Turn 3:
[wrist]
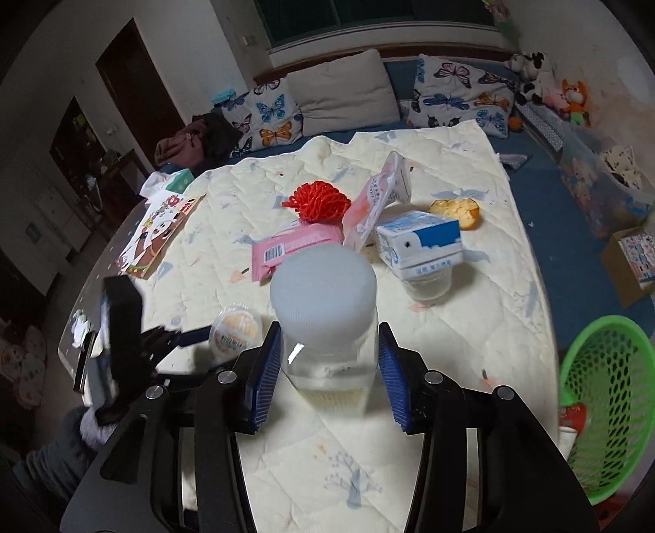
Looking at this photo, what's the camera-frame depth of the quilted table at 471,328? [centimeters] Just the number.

21.8

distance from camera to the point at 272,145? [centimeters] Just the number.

142.6

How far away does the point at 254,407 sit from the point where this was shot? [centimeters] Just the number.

6.8

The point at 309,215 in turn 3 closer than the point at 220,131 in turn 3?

Yes

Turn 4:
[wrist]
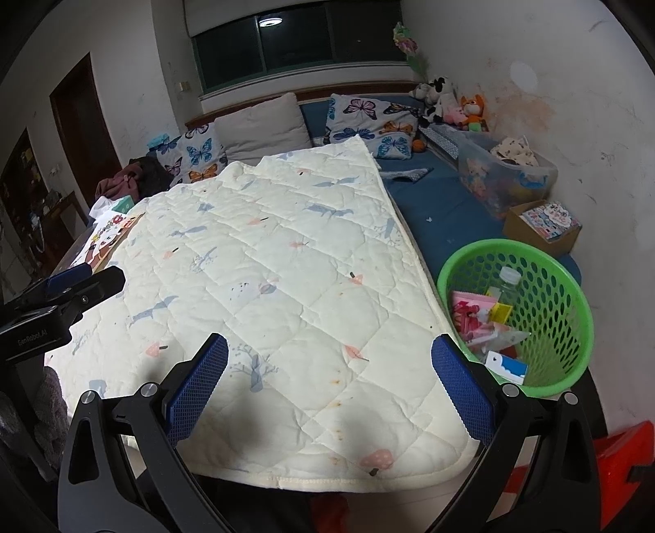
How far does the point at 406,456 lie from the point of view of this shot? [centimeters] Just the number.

15.0

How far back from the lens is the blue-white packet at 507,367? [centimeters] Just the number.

23.8

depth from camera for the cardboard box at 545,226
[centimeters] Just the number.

63.0

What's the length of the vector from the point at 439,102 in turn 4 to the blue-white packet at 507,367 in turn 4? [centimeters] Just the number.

157.5

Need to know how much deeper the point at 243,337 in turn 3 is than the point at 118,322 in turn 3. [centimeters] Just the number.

14.0

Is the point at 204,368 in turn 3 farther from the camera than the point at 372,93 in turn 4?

No

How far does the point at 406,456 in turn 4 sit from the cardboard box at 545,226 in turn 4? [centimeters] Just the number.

88.4

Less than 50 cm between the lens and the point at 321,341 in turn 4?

Yes

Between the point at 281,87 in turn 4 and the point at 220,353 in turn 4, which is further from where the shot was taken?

point at 281,87 in turn 4

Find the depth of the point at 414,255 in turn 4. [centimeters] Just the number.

31.0

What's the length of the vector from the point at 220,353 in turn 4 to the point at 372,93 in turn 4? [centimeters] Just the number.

204.9

